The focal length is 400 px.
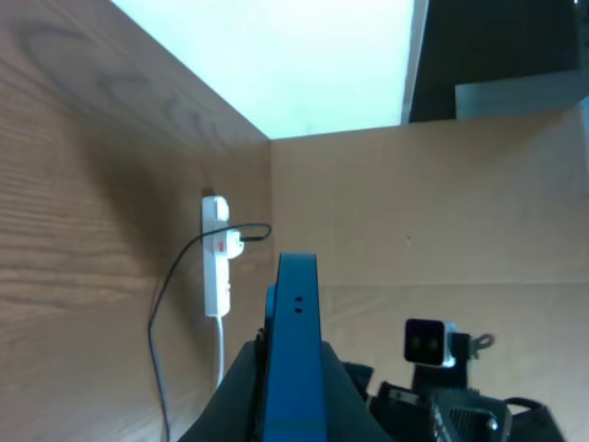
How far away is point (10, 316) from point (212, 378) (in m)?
0.432

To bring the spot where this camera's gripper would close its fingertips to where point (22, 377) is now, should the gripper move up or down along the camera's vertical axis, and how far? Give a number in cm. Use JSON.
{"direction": "down", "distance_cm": 9.9}

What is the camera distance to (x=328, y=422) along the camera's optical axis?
63 mm

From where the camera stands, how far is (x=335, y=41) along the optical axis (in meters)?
0.599

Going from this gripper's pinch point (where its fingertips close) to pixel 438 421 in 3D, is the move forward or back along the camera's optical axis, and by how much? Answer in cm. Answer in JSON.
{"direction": "forward", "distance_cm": 16.6}

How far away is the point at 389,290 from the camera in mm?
998

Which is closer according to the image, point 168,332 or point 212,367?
point 168,332

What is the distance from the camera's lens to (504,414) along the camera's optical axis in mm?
285

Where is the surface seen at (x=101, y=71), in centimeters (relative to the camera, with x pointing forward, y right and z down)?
(44.9, -22.0, -17.0)

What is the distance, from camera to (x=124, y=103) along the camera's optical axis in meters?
0.490

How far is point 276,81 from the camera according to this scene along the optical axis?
738 mm

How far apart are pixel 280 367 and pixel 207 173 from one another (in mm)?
675

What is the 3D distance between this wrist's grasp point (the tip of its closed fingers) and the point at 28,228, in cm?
34.3

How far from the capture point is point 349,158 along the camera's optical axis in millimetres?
1048

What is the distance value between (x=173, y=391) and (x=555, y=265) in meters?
0.840

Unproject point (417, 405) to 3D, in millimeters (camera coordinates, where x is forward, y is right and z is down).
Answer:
(351, 109, 163)

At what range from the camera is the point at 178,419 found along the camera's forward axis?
0.576 meters

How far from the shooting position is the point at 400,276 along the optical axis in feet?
3.259

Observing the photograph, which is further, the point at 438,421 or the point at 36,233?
the point at 36,233

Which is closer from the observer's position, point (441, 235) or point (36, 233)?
point (36, 233)

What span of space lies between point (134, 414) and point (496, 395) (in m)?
0.805

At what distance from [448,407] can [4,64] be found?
43.9cm

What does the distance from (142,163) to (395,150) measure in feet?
2.224

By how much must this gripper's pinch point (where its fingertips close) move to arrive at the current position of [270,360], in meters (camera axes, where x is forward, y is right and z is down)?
(-0.017, -0.003, -0.007)

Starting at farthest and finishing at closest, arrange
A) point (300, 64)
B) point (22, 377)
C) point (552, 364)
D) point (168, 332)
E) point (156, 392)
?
point (552, 364)
point (300, 64)
point (168, 332)
point (156, 392)
point (22, 377)

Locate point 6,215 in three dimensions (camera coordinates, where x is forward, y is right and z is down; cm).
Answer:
(32.6, -23.9, -0.5)

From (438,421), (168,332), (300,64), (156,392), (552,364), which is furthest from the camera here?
(552,364)
